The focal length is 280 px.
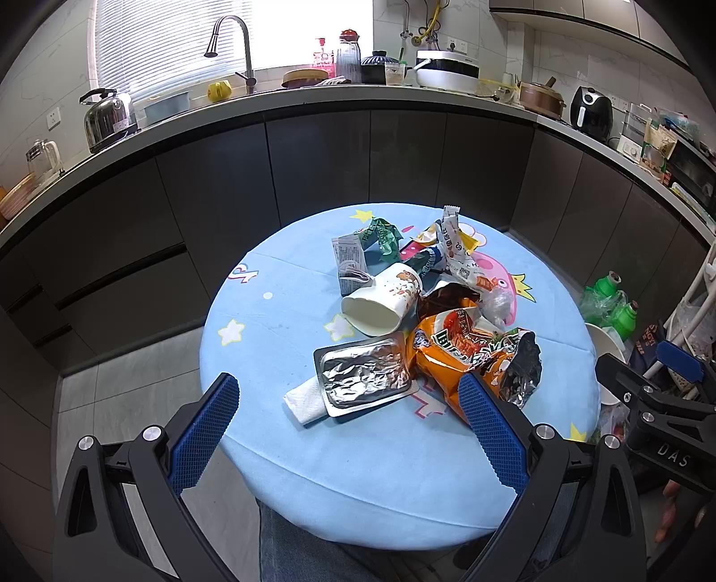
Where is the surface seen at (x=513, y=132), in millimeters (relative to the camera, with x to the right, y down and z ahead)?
(797, -827, 991)

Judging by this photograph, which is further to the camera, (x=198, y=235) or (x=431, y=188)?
(x=431, y=188)

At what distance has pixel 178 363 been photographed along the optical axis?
92.1 centimetres

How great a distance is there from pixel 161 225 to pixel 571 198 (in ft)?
5.827

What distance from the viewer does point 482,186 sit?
1.163 metres

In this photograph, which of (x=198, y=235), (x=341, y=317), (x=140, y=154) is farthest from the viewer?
(x=198, y=235)

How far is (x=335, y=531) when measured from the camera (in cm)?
17.0

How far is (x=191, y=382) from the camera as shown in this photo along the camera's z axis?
871mm

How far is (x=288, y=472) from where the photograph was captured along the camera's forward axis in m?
0.206

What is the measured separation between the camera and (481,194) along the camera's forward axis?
1.192 meters

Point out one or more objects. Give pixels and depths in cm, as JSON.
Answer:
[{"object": "white napkin", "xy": [304, 400], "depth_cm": 24.4}, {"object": "round bench", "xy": [277, 452], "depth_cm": 21.9}, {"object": "foil tray", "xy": [364, 378], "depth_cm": 25.7}, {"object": "tipped paper cup", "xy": [380, 300], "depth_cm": 27.8}]

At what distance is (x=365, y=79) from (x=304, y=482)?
1.325m

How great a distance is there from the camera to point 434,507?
18.0 cm

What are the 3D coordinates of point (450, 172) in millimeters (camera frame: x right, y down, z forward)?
(421, -548, 1027)

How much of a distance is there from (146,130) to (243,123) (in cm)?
28.9

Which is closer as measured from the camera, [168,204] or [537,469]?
[537,469]

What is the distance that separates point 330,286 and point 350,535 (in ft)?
0.982

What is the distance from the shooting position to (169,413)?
779mm
